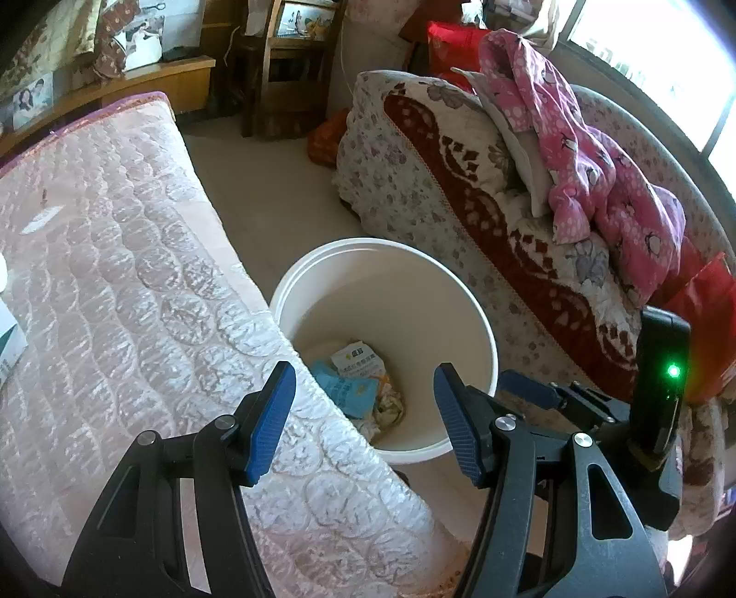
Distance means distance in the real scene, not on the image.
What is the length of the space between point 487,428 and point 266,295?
70.0 cm

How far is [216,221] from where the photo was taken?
0.206 metres

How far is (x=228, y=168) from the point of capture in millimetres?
960

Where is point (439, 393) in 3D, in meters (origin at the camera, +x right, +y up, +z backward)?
(0.031, -0.038, -0.108)

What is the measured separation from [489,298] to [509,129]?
37.7cm

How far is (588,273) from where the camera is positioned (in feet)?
1.407

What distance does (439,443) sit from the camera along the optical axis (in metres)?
0.243

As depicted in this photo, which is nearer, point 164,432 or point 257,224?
point 164,432

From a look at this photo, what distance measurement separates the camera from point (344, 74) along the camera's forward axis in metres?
1.056

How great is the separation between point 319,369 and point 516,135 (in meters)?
0.601

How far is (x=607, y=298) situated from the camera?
411 millimetres

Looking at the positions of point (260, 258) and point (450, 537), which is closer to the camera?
point (450, 537)

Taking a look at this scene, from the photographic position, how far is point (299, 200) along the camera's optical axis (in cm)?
93.9

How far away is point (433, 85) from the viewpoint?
0.513m

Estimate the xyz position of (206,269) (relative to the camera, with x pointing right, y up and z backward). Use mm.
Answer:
(-108, 22, -172)

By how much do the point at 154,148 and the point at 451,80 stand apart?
77.6 cm

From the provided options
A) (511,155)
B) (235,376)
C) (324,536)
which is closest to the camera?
(324,536)
